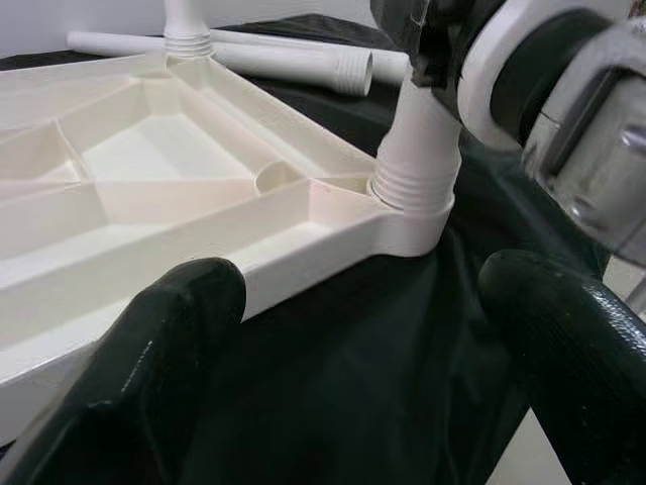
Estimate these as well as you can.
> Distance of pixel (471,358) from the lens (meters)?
0.188
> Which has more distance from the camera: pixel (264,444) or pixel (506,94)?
pixel (264,444)
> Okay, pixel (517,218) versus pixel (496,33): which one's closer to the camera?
pixel (496,33)
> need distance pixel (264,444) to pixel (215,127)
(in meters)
0.248
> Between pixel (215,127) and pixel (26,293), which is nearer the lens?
pixel (26,293)
